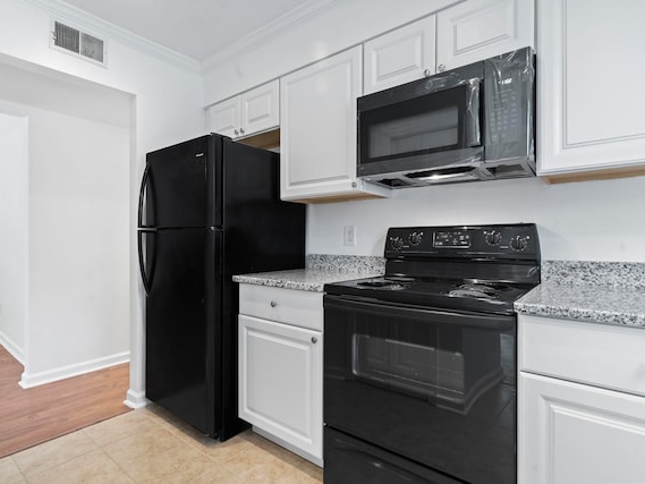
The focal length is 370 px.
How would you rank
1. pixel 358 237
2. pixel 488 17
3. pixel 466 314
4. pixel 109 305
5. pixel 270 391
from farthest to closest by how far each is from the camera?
pixel 109 305 → pixel 358 237 → pixel 270 391 → pixel 488 17 → pixel 466 314

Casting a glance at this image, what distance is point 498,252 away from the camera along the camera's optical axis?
1.62 meters

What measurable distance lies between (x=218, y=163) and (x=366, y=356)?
48.8 inches

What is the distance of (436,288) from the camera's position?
1457mm

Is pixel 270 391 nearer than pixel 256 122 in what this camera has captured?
Yes

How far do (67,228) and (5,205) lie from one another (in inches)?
52.0

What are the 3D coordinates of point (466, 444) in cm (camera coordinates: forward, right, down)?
(121, 48, 67)

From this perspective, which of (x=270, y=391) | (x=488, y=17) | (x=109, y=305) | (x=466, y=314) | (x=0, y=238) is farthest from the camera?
(x=0, y=238)

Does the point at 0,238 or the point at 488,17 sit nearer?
the point at 488,17

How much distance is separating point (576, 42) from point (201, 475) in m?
2.36

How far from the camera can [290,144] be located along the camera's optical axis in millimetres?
2133

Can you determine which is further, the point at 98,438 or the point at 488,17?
the point at 98,438

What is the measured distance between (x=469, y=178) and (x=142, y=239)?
1974 millimetres

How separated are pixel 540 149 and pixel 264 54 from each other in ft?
5.76

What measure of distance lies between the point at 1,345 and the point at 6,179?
1.73 m

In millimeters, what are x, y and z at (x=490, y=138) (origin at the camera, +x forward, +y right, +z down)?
(1391, 644, -396)

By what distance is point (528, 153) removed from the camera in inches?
52.1

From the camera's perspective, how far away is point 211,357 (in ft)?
6.44

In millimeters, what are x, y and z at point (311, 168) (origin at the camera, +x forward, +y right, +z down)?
(2037, -62, -410)

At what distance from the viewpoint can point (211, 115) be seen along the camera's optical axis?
9.13 ft

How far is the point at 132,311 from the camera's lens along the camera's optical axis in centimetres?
249

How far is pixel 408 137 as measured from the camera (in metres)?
1.61

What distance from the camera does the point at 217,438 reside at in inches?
79.3
